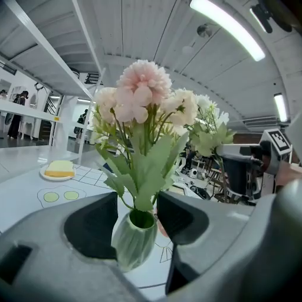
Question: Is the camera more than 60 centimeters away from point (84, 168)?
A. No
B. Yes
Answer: A

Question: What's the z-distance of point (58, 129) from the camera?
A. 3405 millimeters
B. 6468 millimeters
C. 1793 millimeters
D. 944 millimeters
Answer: D

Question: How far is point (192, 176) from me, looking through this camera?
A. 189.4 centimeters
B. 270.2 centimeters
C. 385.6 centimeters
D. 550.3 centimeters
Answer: C

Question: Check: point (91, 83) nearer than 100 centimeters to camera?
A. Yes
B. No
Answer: B

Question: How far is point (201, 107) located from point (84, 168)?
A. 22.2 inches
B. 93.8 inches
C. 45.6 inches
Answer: A

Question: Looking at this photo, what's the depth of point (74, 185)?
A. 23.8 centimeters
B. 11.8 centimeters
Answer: A

